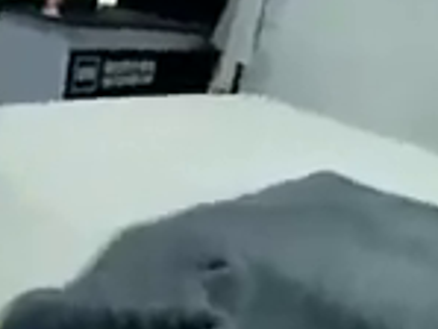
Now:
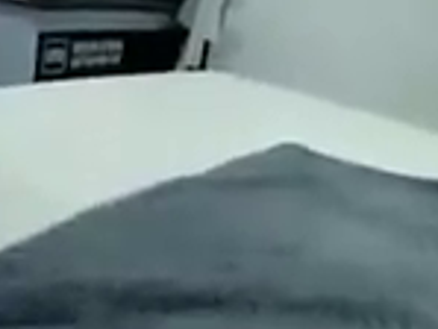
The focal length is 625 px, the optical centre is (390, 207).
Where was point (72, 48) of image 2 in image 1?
[103, 66]
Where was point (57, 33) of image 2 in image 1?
[89, 51]
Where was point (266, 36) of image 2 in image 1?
[299, 61]
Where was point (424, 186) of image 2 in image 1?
out of view
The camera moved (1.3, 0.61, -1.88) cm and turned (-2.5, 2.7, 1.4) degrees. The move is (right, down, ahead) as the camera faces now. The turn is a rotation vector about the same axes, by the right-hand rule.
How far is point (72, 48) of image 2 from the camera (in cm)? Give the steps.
Match in image 1: (103, 66)
Lens distortion: too large to triangulate
Depth ≈ 225.9 cm
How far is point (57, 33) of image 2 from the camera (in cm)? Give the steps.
Match in image 1: (89, 51)
Lens distortion: too large to triangulate
Depth ≈ 215.5 cm
